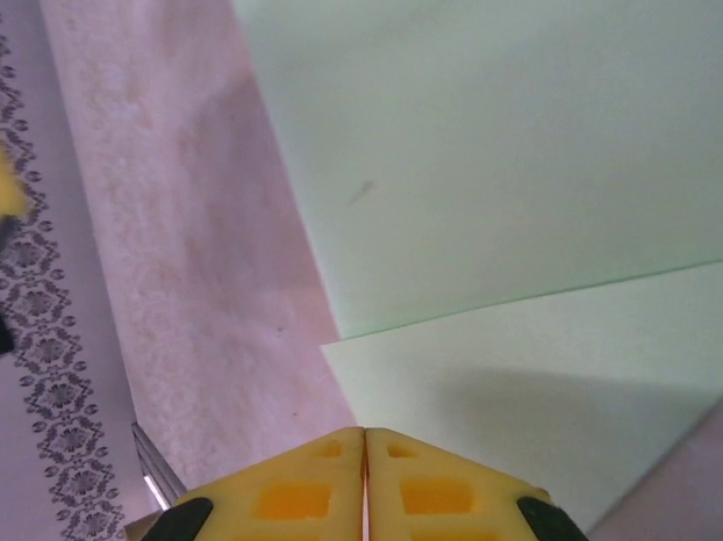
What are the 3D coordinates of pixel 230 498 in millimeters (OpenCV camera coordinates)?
(-18, 32, 64)

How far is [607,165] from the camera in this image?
7.1 centimetres

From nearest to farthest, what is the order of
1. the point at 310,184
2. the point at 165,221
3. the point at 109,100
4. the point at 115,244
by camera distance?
the point at 310,184 → the point at 165,221 → the point at 109,100 → the point at 115,244

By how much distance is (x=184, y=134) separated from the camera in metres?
0.22

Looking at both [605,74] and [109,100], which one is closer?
[605,74]

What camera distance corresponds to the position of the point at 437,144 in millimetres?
97

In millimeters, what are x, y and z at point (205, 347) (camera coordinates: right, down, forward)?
(-90, 45, 263)

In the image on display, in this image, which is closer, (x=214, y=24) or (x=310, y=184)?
(x=310, y=184)

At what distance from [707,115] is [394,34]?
2.52 inches

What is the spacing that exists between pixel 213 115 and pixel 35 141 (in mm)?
485

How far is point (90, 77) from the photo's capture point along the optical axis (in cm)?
36.8

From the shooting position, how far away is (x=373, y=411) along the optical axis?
137mm

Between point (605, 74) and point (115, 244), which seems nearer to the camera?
point (605, 74)

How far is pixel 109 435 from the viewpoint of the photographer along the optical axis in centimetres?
58.9

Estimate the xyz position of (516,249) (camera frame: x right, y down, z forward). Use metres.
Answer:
(0.030, -0.004, 0.087)

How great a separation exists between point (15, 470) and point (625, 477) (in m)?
0.67

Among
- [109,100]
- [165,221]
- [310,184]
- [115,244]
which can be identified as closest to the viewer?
[310,184]

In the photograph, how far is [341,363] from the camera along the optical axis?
0.15 meters

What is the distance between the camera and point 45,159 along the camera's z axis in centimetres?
54.2

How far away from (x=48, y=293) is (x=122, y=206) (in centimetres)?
26.6

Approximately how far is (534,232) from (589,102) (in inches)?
0.92

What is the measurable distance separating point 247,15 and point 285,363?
124 mm

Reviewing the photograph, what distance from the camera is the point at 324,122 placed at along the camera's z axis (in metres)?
0.13
